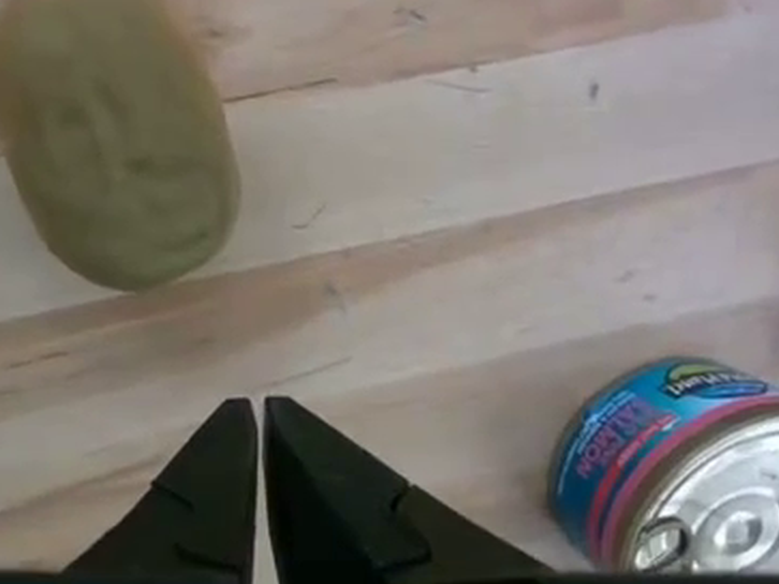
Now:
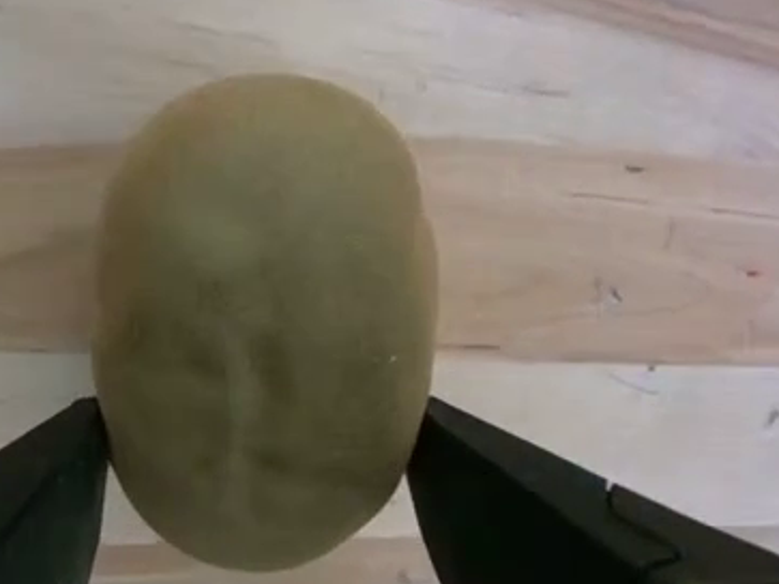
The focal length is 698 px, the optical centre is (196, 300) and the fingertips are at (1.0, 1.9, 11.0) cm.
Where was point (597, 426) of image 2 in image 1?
[445, 129]
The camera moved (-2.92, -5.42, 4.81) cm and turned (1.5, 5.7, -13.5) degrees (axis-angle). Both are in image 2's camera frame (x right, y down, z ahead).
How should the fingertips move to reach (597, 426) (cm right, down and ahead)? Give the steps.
Same point in image 1: (445, 129)
Lens distortion: small
Corrected for the turn = (445, 129) rotated by (-1.5, -5.7, 13.5) degrees = (398, 206)
Parallax in y = 206 - 426 = -220 px
Pixels from centre = 206 - 300 = -94 px
Depth = (focal length × move down - pixels from centre × move ahead) / parallax = (698 × (-5.42) - (-94) × 4.81) / (-220) = (-3783.16 - (-452.14)) / (-220) = -3331.02 / (-220) = 15.1 cm
Right of the camera = (x - centre x) × depth / focal length = (597 - 196) × 15.1 / 698 = 8.7 cm
Down from the camera = (y - centre y) × depth / focal length = (426 - 300) × 15.1 / 698 = 2.7 cm
From the fingertips = (right, down, depth) - fingertips = (8.7, 2.7, 15.1) - (1.0, 1.9, 11.0) = (7.7, 0.8, 4.1) cm
Between the fingers? no
